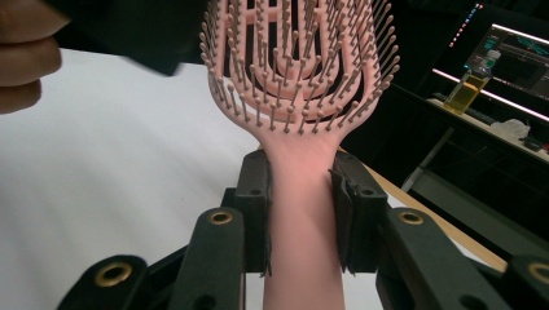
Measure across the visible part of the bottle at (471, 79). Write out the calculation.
True size ≈ 8.1 cm
Edge pixels: (464, 74), (482, 87)
Size in pixels = sqrt((482 - 464)^2 + (87 - 74)^2) = 22 px
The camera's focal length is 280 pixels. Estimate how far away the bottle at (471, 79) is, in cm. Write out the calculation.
Distance from the camera = focal length * true size / size in pixels = 280 * 8.1 / 22 = 103.1 cm
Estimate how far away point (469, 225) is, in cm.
148.8
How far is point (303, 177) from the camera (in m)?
0.089
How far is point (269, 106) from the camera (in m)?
0.090
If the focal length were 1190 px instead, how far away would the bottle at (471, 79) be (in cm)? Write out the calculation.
Distance from the camera = focal length * true size / size in pixels = 1190 * 8.1 / 22 = 438.1 cm
